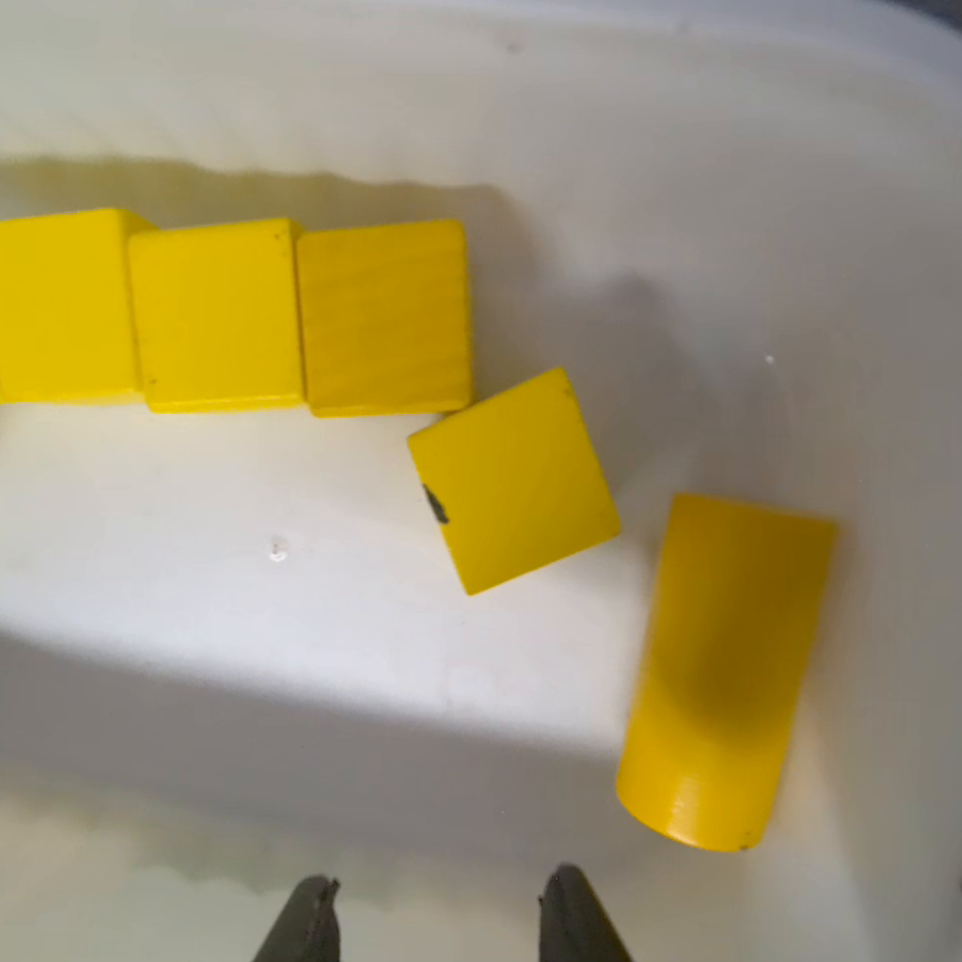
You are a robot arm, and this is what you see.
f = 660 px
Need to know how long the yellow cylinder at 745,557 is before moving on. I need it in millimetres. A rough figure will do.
Approx. 62 millimetres.
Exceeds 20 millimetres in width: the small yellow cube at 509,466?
Yes.
